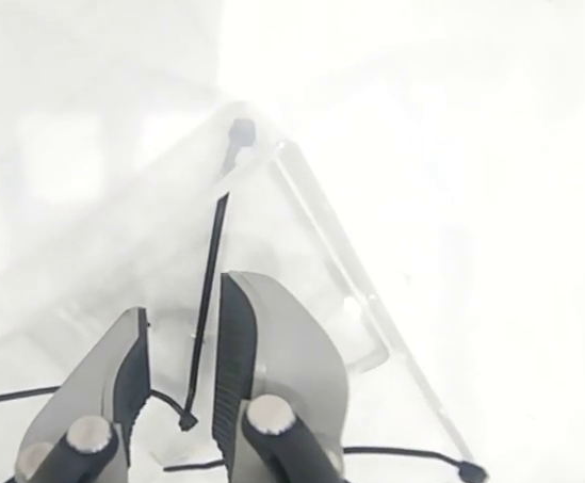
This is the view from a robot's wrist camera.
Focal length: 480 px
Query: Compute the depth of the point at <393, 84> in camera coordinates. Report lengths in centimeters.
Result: About 12.4 centimeters.
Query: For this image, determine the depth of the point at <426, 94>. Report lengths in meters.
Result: About 0.127 meters.
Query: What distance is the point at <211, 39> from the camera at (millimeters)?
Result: About 110 millimeters.
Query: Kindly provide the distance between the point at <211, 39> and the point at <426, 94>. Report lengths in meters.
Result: About 0.052 meters.
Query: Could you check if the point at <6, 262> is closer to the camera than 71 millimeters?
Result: No.
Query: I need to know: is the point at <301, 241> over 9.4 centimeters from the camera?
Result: Yes.
